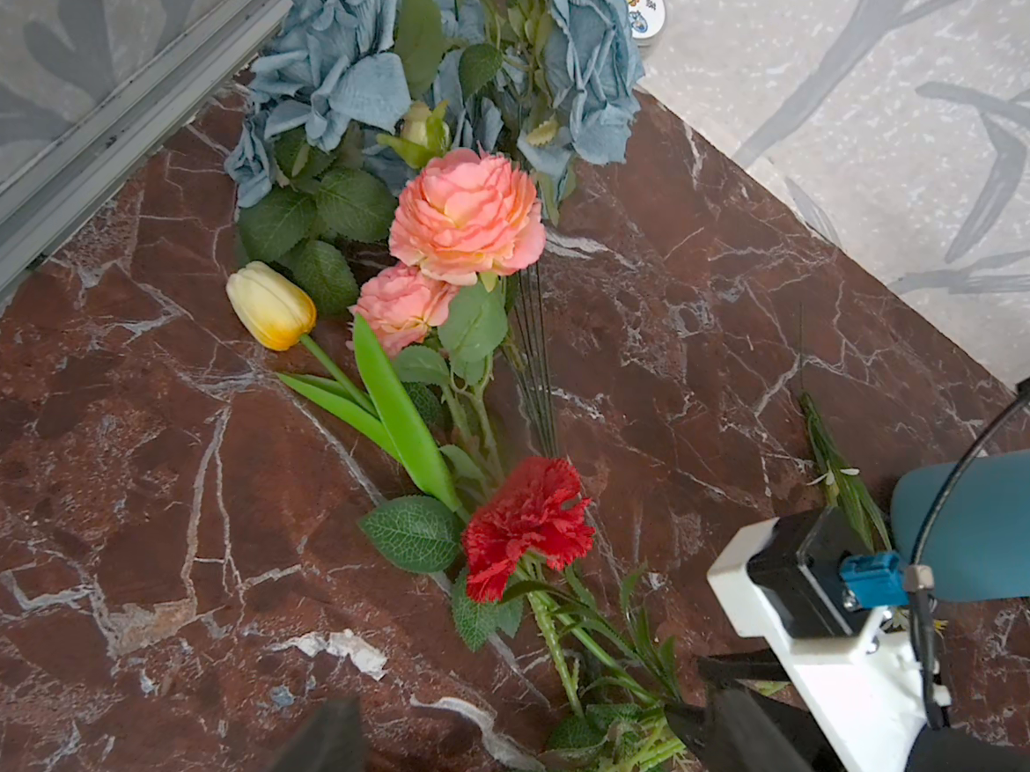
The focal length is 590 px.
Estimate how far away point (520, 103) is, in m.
0.330
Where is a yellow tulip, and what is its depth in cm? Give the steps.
Pixel: (273, 303)
Endpoints: (246, 327), (291, 282)
Size in pixels = sqrt((291 - 246)**2 + (327 - 282)**2) = 64 px
Real size ~ 3.1 cm
Depth = focal length * real size / size in pixels = 590 * 3.1 / 64 = 28.6 cm
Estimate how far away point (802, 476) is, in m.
0.458
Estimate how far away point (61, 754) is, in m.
0.241
